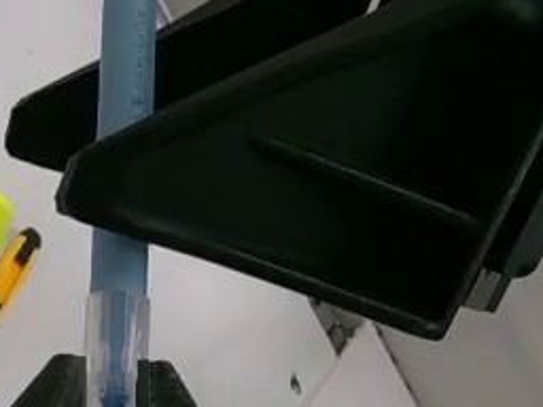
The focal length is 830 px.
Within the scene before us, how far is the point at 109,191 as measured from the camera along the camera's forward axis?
0.144 metres

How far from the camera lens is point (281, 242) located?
0.157 metres

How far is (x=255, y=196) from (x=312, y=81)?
2.3 cm

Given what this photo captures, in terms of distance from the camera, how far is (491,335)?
73.5 cm

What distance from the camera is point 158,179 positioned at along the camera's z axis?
0.482 ft

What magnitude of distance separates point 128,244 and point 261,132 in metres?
0.031

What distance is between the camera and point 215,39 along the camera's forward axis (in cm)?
18.9

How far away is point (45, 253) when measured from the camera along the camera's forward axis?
44.4 centimetres

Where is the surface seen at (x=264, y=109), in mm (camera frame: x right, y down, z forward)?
(-2, -16, 151)

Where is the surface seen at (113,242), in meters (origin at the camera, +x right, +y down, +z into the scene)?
(-0.029, 0.007, 0.149)

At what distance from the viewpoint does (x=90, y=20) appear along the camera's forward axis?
1.913 feet

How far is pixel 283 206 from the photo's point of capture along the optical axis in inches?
6.14

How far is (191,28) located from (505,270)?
0.275 ft

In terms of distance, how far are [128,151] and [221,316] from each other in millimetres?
432

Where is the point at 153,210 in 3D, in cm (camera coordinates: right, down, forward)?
(-2.1, 0.1, 14.7)

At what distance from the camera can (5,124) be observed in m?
0.459

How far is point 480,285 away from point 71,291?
310mm

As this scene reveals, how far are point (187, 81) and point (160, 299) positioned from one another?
34.2 cm
